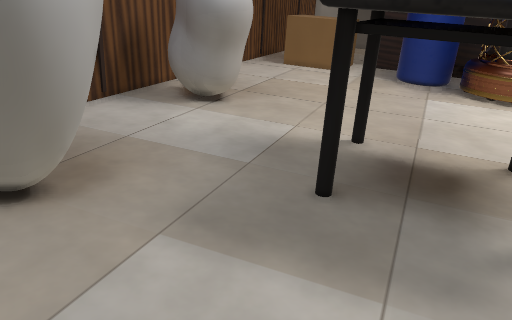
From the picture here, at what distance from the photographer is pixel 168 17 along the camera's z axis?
215.5cm

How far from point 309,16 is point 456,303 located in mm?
2677

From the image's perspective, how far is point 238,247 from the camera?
81.1 centimetres

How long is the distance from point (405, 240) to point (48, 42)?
0.819 meters

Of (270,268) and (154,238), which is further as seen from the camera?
(154,238)

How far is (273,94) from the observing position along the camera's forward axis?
6.942 feet

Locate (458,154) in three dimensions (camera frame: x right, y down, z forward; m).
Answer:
(0.697, -0.019, 1.416)

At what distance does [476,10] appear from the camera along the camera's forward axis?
2.484 feet

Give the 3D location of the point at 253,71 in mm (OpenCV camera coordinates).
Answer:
(-17, -587, 2728)

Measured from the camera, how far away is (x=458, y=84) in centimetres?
274.8

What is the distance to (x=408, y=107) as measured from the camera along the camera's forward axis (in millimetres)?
2030

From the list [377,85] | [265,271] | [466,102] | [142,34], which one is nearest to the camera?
[265,271]

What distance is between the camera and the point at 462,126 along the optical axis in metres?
1.760

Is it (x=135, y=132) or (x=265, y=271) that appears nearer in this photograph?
(x=265, y=271)

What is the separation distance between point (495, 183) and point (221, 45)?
3.753ft

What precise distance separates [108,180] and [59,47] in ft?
1.227

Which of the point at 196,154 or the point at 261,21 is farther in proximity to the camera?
the point at 261,21

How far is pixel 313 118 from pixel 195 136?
556 millimetres

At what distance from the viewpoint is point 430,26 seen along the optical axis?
95.3 cm

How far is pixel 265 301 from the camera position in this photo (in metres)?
0.672

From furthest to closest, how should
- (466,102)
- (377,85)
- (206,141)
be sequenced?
(377,85) > (466,102) > (206,141)

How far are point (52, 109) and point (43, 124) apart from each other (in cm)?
3.7

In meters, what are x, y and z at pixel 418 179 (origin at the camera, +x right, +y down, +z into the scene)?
(0.470, 0.056, 1.188)
